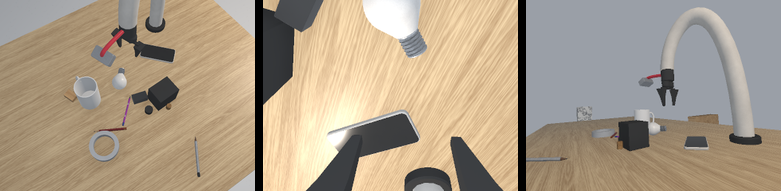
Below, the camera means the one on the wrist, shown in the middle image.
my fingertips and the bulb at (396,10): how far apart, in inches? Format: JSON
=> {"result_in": 4.3}
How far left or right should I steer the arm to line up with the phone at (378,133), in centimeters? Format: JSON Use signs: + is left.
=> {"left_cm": 4.3}
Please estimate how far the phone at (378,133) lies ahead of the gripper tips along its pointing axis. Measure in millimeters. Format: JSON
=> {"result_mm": 120}
